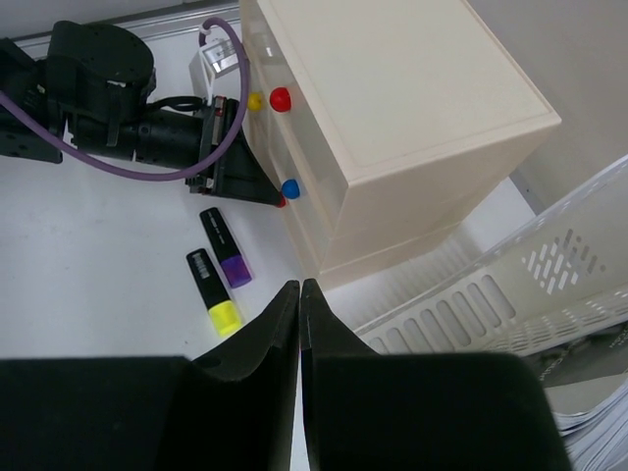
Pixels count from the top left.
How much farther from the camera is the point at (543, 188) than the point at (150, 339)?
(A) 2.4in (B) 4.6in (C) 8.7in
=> B
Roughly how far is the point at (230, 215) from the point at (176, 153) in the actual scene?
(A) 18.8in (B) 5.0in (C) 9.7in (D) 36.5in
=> B
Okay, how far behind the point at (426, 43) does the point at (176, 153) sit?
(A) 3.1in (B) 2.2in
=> A
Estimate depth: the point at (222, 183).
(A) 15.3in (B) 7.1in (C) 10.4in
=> A
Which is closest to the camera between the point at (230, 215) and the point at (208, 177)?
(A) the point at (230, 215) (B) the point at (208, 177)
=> B
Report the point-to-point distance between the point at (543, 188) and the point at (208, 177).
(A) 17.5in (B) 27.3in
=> A
